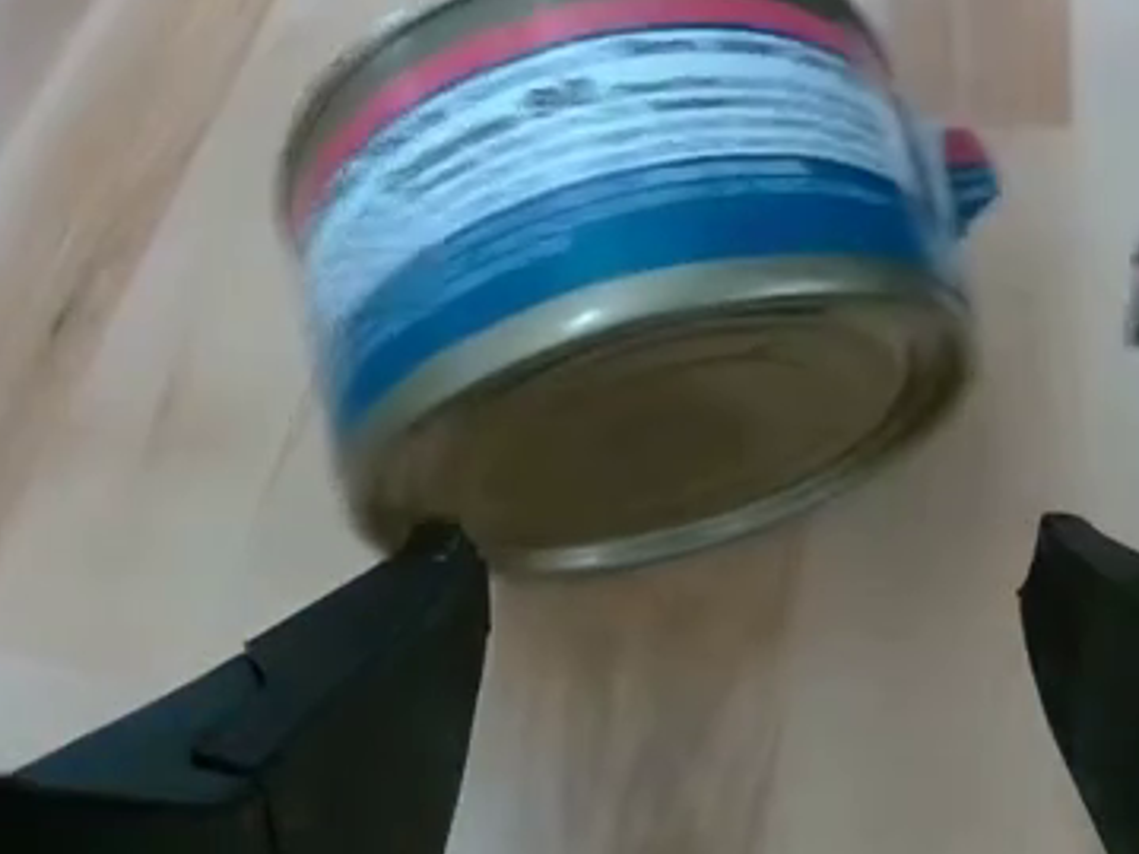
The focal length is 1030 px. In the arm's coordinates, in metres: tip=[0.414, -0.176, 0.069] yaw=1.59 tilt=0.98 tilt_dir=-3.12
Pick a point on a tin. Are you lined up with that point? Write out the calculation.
Tin: pixel (632, 242)
Where the gripper would land if it went straight down: (730, 728)
Offset right in the image ≈ -0.013 m
Offset up in the image ≈ 0.018 m
Image right, in the arm's axes = (cos(yaw), sin(yaw)) = (cos(1.59), sin(1.59)) = (-0.019, 1.000)
Image up, in the arm's axes = (-sin(yaw), cos(yaw)) = (-1.000, -0.019)
Move = offset right * image right + offset up * image up = -0.013 * (-0.019, 1.000) + 0.018 * (-1.000, -0.019) = (-0.018, -0.013) m
Goal = tip + move = (0.414, -0.176) + (-0.018, -0.013) = (0.396, -0.189) m
Distance to move = sqrt((-0.018)^2 + (-0.013)^2) = 0.022 m
Lined up (within 0.02 m)? 0.022 >= 0.02, so no
